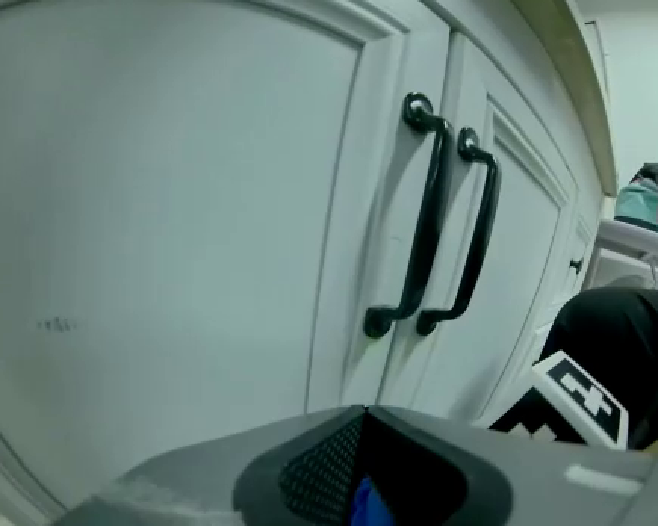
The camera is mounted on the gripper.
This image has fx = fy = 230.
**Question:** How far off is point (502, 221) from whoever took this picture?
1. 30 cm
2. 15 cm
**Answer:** 2

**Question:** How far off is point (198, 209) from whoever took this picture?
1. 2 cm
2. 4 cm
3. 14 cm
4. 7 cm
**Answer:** 4

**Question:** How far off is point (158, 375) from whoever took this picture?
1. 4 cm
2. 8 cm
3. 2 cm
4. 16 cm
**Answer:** 2

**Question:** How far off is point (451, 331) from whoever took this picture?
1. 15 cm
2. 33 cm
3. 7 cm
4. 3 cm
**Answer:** 1

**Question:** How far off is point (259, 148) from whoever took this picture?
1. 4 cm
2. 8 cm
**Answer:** 2

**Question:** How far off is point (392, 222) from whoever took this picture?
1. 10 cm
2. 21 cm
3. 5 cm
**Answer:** 1

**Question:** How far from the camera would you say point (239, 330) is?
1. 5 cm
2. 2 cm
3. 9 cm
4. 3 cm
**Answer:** 3

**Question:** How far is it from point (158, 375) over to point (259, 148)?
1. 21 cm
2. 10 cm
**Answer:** 2

